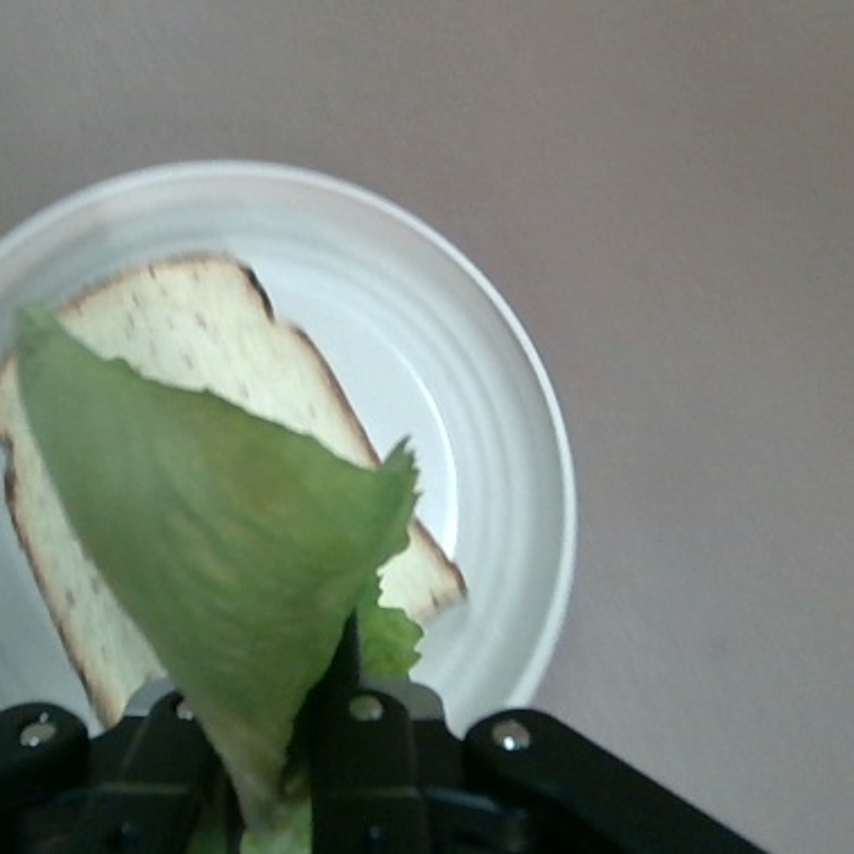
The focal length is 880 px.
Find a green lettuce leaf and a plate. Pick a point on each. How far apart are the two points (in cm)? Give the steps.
Green lettuce leaf: at (229, 529), depth ~ 12.6 cm
Plate: at (434, 360), depth ~ 27.1 cm
Offset across the image ~ 4.6 cm
Depth offset = 27.1 - 12.6 = 14.5 cm
Total distance = sqrt(offset across the image**2 + depth offset**2) = sqrt(4.6**2 + 14.5**2) = 15.2 cm
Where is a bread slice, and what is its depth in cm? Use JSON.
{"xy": [188, 319], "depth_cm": 26.1}
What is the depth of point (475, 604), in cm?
25.7
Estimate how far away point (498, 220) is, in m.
0.296
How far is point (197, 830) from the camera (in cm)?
9.3
